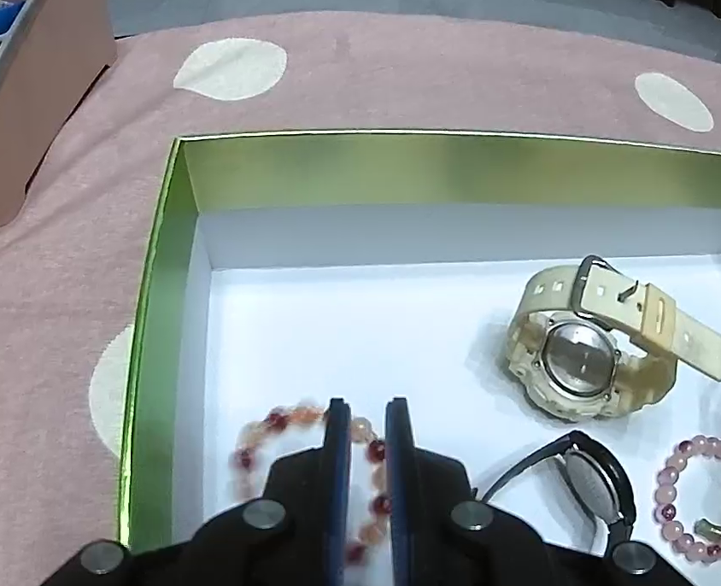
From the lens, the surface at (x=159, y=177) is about 245 millimetres away.
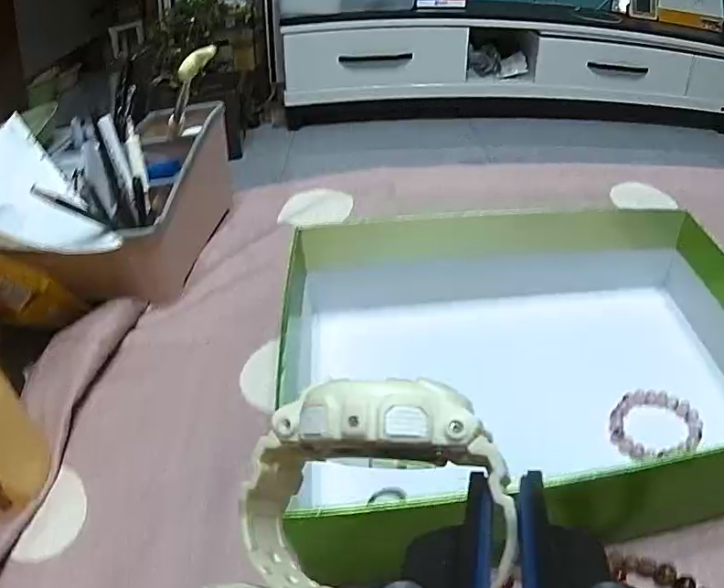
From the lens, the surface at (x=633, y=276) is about 388 millimetres away.
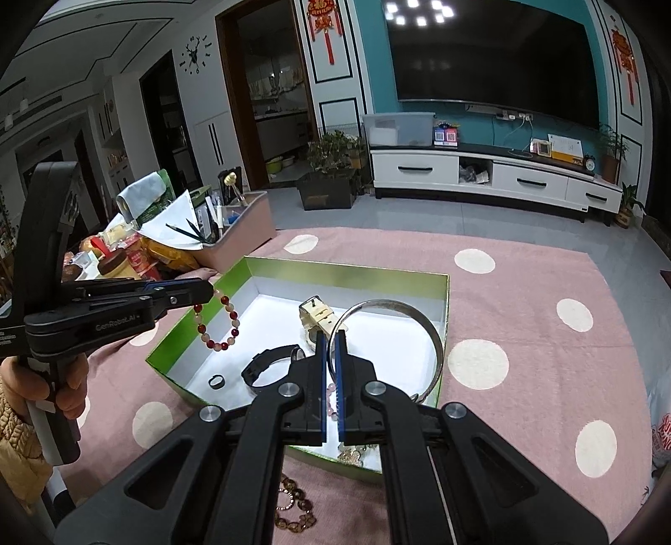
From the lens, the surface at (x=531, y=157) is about 1217 millimetres away.
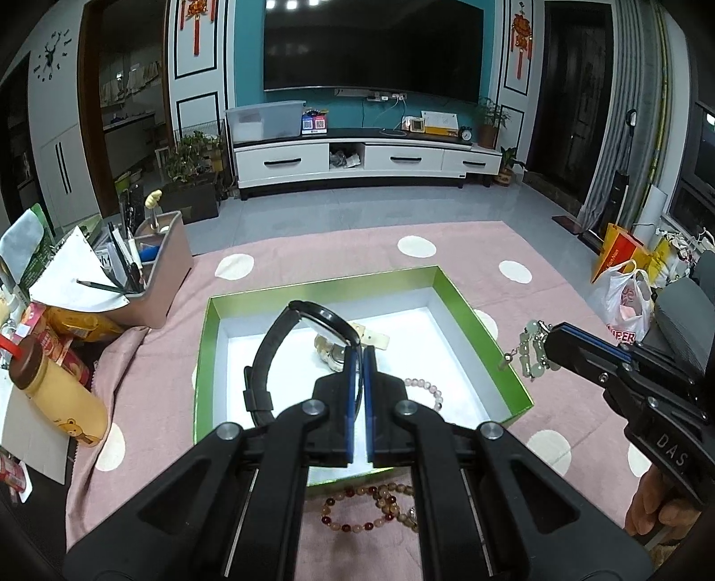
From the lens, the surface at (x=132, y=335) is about 278 millimetres away.
